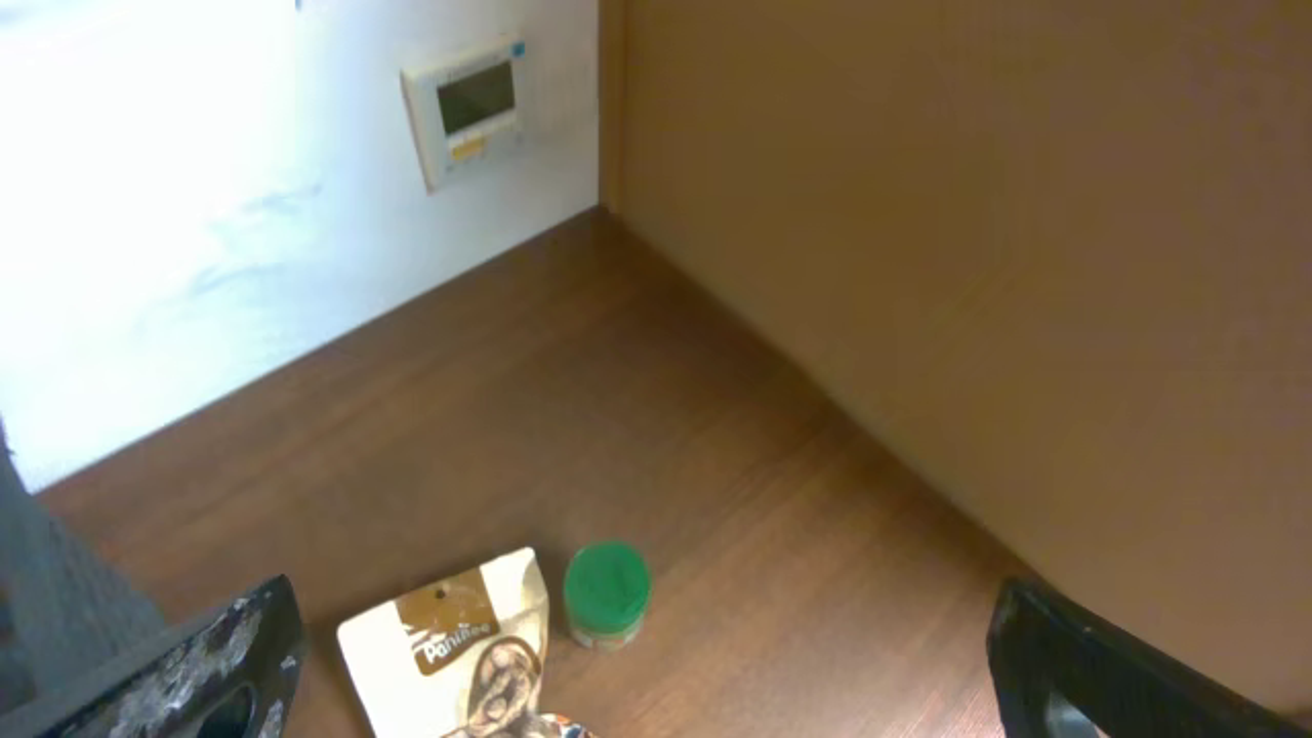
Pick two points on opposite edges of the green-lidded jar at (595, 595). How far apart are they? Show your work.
Real span ~ 6.3 cm
Endpoints: (564, 595), (648, 595)
Span in pixels = 648 - 564 = 84 px
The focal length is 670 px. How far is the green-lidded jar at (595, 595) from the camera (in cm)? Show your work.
Depth = focal length * real span / span in pixels = 670 * 6.3 / 84 = 50.2 cm
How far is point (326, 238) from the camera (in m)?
0.633
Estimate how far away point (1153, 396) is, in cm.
46.6
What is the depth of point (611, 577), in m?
0.512
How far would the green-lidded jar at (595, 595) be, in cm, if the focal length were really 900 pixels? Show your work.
Depth = focal length * real span / span in pixels = 900 * 6.3 / 84 = 67.5 cm
